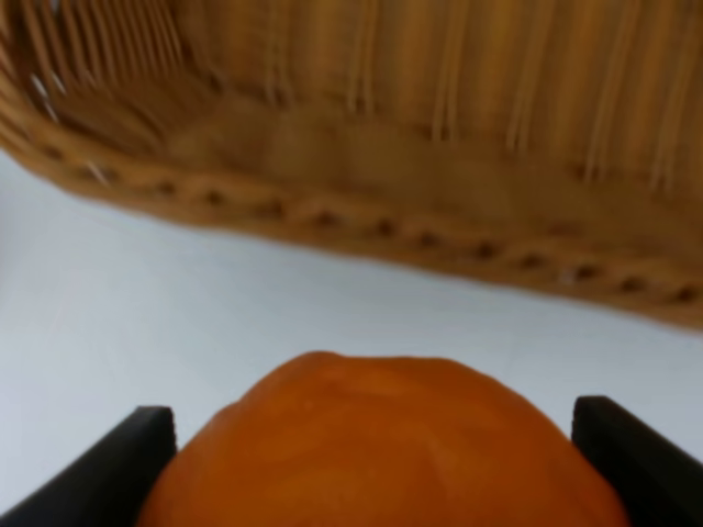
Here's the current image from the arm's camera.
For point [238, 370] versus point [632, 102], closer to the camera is point [632, 102].
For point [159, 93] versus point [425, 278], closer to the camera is point [159, 93].
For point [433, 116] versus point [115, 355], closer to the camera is point [433, 116].
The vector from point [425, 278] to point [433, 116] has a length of 6.1 cm.
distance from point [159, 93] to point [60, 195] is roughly 6.8 cm
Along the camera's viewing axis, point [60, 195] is 20.7 cm out.
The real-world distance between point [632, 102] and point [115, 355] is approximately 17.4 cm.
